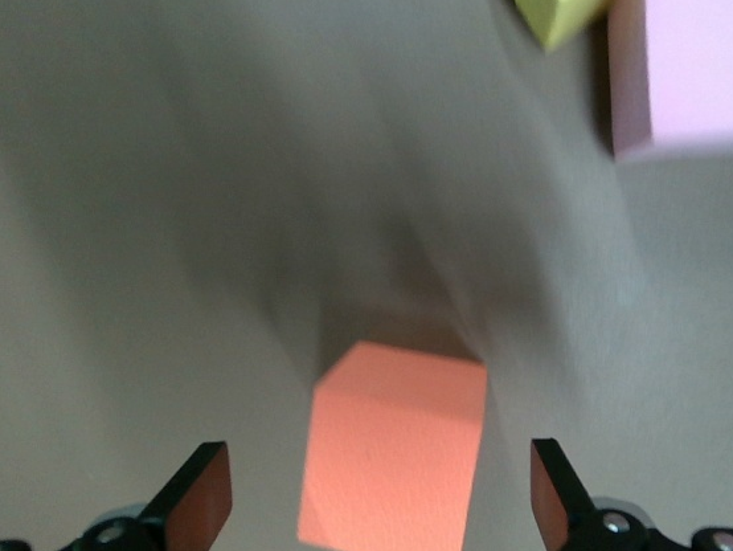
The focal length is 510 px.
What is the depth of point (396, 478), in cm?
18.4
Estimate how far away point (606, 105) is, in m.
0.208
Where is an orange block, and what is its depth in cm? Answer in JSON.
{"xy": [396, 421], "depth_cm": 18.1}
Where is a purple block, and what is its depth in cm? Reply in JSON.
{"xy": [723, 27], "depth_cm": 15.0}
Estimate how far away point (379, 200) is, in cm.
22.7
